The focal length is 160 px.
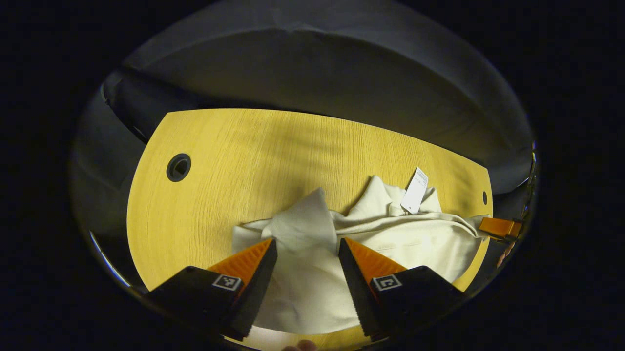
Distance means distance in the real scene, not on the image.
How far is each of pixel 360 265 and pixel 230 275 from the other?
0.09 metres

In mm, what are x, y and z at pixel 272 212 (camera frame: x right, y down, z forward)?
(-54, 51, 207)

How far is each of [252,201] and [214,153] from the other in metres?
0.12

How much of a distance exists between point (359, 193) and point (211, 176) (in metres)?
0.23

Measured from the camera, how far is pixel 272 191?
8.50 inches

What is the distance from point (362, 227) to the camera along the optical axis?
19.3 centimetres

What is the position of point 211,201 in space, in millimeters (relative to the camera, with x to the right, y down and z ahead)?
(-152, 36, 201)

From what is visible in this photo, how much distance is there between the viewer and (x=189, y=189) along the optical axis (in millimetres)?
199

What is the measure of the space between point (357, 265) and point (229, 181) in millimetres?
208

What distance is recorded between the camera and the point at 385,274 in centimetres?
7.4

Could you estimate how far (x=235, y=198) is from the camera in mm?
207

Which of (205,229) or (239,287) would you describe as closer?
(239,287)

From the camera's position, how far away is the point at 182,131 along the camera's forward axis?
0.720 feet

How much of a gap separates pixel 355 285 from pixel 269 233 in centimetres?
12.3

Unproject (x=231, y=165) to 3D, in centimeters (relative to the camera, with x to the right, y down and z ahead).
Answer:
(-12.3, -2.6, 21.8)

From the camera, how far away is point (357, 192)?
0.749 ft

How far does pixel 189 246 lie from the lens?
0.17m

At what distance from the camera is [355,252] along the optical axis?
0.11 meters
